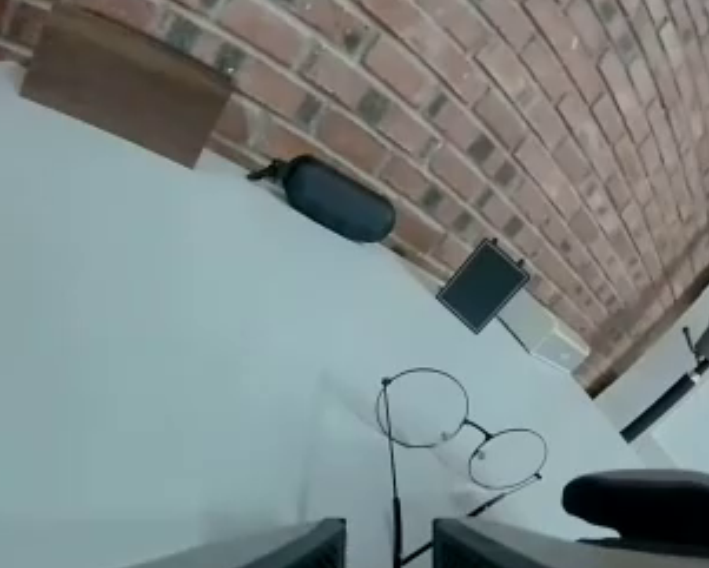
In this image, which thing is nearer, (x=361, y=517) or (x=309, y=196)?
(x=361, y=517)

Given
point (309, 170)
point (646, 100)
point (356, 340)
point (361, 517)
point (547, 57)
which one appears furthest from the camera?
point (646, 100)

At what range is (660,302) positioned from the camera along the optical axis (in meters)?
1.044

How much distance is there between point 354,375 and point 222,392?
4.13 inches

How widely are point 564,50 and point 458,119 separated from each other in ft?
0.757

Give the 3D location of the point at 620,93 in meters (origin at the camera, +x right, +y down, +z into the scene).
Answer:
(0.502, -0.397, 0.562)

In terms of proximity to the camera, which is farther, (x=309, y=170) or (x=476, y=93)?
(x=476, y=93)

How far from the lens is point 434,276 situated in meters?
0.661

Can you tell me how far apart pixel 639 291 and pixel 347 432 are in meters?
1.202

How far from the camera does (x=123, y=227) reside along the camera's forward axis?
22.5 centimetres

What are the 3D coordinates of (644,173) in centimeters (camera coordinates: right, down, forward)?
(67.0, -29.0, 68.6)

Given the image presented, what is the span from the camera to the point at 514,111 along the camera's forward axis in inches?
21.61

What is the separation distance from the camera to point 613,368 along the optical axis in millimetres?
1206

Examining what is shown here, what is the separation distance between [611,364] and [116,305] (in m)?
1.555

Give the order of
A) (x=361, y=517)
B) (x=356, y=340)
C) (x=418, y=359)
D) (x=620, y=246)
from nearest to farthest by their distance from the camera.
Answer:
(x=361, y=517)
(x=356, y=340)
(x=418, y=359)
(x=620, y=246)

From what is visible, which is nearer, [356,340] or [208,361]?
[208,361]

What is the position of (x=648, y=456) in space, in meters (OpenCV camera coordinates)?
(1.056, 0.585, 0.925)

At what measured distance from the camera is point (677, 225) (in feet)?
2.712

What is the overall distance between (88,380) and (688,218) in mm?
1341

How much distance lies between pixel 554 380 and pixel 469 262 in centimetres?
33.9

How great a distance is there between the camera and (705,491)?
11.0cm

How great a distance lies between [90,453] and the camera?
0.351 feet

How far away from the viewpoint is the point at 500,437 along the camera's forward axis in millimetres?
306
